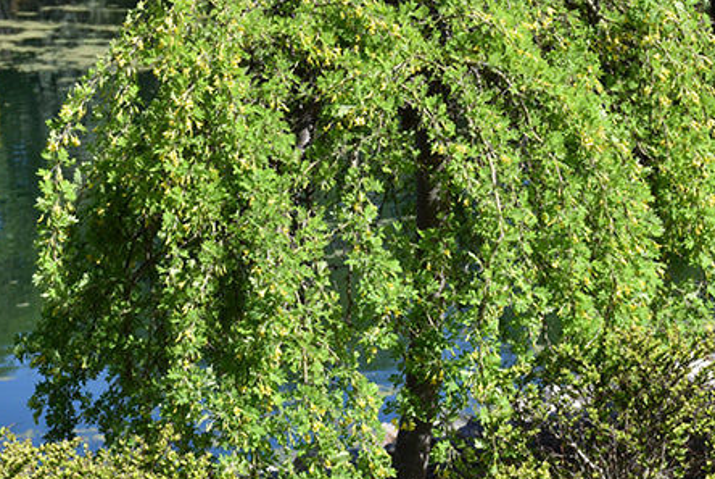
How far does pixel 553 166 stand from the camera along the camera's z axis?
5.18 m

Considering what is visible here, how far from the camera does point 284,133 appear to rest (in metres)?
5.17

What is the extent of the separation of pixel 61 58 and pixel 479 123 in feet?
50.9

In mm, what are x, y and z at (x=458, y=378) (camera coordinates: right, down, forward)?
(354, 486, 5215)

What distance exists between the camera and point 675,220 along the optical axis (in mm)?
6008

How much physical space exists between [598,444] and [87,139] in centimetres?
1116

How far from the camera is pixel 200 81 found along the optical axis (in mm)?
4928

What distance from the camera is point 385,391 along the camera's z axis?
28.2 ft

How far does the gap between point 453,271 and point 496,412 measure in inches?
20.5

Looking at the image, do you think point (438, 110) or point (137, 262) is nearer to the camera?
point (438, 110)

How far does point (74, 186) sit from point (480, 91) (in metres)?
1.49

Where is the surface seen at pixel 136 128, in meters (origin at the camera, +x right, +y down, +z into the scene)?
(-0.79, -0.40, 5.30)

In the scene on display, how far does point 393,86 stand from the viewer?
5079 millimetres

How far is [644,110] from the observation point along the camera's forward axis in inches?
235

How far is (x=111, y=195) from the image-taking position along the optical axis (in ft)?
17.8

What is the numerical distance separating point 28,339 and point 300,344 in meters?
1.21

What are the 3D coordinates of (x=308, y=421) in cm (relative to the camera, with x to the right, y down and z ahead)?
(-16, 61, 501)

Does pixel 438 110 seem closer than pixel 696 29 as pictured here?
Yes

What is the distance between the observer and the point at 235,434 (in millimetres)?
5030

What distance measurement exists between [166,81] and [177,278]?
0.67 m
